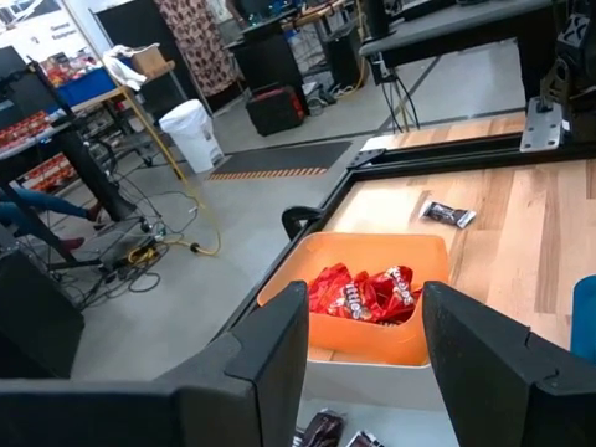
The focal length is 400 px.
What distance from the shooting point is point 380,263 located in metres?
0.467

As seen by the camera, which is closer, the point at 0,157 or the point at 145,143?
the point at 0,157

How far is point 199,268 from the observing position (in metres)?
2.627

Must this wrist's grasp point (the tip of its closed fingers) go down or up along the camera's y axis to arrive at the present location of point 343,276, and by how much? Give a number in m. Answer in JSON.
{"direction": "down", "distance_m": 0.042}

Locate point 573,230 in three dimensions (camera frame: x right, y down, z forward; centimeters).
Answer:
(30.8, 0.8, 42.5)

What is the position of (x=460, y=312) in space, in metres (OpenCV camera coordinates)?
(0.034, 0.019, 0.082)

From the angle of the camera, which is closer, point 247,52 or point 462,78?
point 462,78

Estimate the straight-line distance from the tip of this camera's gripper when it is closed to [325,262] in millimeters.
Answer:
402

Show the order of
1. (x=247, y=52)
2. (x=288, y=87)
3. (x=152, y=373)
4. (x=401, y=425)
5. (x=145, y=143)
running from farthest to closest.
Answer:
(x=145, y=143) > (x=247, y=52) > (x=288, y=87) > (x=152, y=373) > (x=401, y=425)

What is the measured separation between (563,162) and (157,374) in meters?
1.915

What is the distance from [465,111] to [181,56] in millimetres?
3809

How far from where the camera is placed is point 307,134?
4026 millimetres

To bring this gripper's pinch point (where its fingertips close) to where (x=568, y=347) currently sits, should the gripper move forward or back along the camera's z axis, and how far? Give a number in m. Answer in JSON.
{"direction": "forward", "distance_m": 0.214}

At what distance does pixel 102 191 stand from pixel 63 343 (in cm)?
146.3

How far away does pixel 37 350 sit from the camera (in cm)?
206.5

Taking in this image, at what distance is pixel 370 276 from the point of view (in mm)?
476

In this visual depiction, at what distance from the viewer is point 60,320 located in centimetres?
239.0

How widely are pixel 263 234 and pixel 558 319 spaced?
2.363 metres

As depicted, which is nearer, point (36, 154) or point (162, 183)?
point (36, 154)

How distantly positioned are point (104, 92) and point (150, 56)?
54.5cm

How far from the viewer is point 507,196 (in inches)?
20.55

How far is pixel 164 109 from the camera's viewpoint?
4291mm

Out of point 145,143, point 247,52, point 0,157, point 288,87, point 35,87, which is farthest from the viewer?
point 145,143

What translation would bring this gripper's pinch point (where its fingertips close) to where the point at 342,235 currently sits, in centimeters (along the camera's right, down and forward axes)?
(3.6, -0.6, 38.3)

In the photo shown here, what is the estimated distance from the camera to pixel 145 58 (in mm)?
3810

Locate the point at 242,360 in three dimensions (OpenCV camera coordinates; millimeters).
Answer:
(-9, 22, 64)

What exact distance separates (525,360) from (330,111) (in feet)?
14.802
